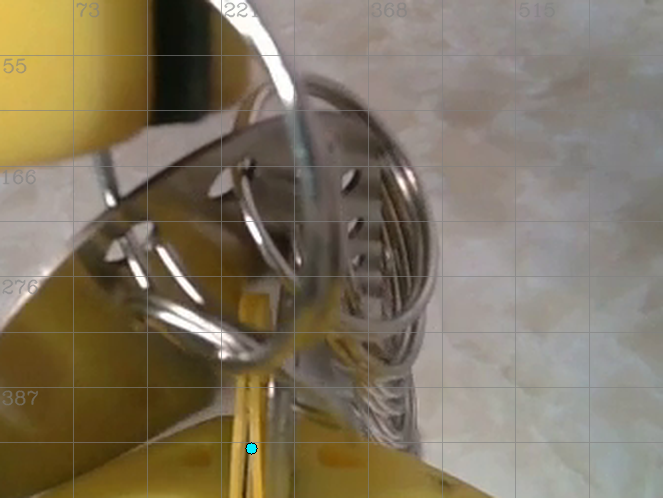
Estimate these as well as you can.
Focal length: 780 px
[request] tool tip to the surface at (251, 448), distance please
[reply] Something like 2.5 centimetres.
